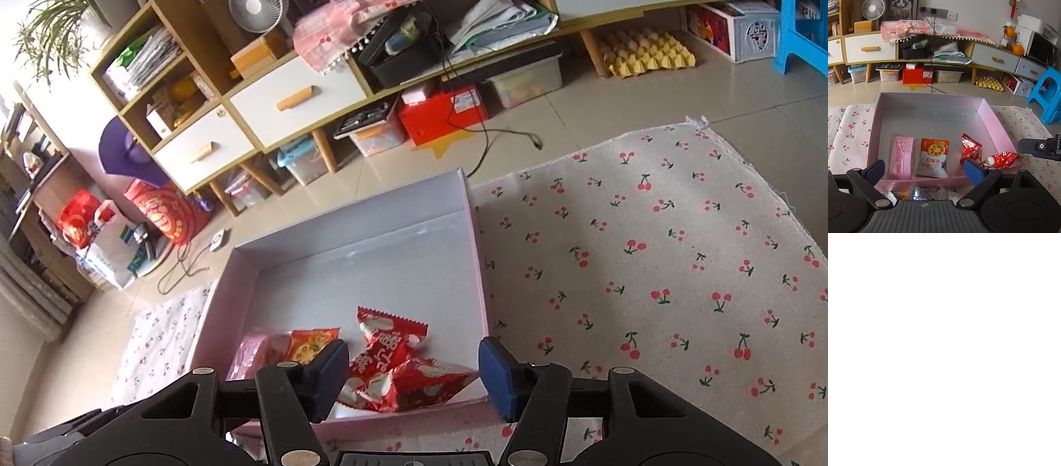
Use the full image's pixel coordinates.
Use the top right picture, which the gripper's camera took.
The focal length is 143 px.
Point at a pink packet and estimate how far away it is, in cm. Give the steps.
Position in the image: (902, 157)
Edge pixels: (889, 156), (914, 158)
Span in pixels = √((914 − 889)² + (158 − 156)²) = 25 px
Real span ≈ 3.7 cm
Distance = focal length × real span ÷ span in pixels = 143 × 3.7 ÷ 25 = 21.2 cm
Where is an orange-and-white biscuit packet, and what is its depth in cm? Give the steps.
Position in the image: (934, 158)
Edge pixels: (920, 157), (946, 159)
Span in pixels = √((946 − 920)² + (159 − 157)²) = 26 px
Real span ≈ 4.3 cm
Distance = focal length × real span ÷ span in pixels = 143 × 4.3 ÷ 26 = 23.6 cm
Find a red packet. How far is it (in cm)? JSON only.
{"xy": [971, 149], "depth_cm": 23.7}
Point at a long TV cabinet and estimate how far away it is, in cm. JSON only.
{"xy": [868, 49], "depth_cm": 79.7}
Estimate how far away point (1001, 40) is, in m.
0.882
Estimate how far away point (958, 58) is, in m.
0.914
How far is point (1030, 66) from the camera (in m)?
0.968
